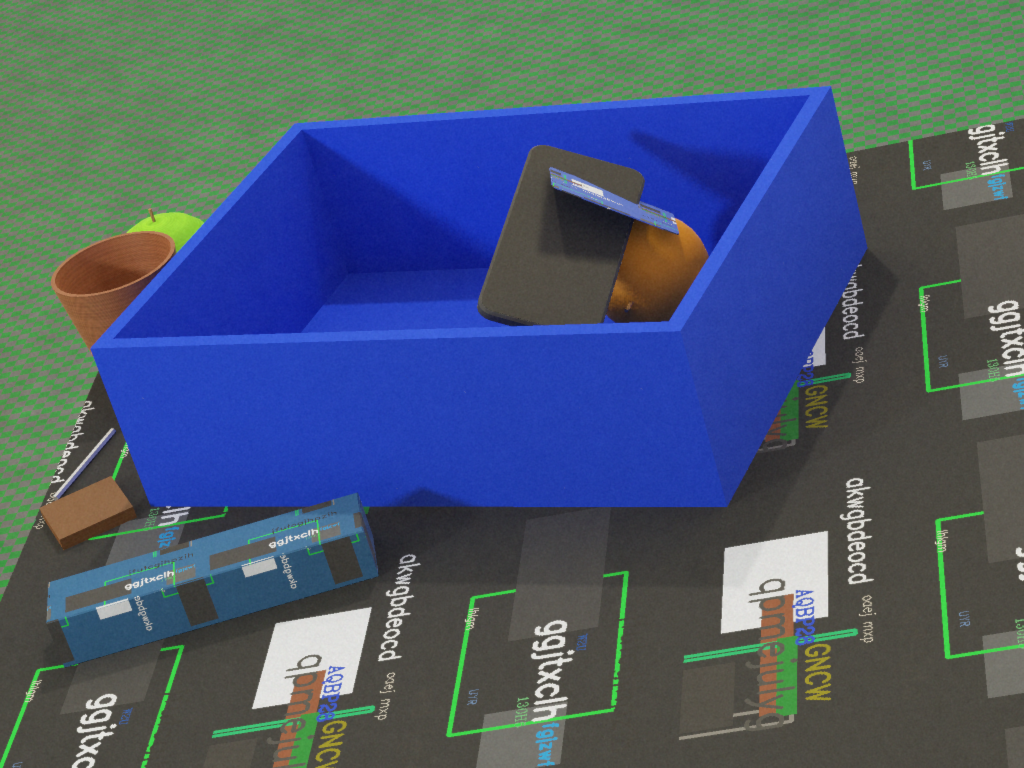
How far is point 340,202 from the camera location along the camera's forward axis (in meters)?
2.00

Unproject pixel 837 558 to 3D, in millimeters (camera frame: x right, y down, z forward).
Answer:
(181, 97, 1568)

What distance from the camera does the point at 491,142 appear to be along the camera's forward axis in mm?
1924

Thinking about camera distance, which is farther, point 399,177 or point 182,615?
point 399,177

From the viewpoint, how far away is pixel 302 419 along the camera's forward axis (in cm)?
173.0

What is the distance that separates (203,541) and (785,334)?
14.80 inches

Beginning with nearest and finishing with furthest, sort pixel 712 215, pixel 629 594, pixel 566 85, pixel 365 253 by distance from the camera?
pixel 629 594 < pixel 712 215 < pixel 365 253 < pixel 566 85

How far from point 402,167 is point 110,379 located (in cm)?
29.9

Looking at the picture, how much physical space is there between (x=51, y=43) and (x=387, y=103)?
883 mm

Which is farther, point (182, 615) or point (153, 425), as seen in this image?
point (153, 425)

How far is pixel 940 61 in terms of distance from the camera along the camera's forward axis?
3.88 meters

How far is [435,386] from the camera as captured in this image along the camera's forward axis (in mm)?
1676

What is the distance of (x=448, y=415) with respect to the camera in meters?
1.68

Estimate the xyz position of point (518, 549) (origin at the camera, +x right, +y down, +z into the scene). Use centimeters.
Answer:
(0.4, 9.7, 166.2)

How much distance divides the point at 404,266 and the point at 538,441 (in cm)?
37.4

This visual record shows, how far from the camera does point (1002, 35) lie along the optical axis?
390.1 centimetres

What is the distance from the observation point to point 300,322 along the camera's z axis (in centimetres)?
197.3
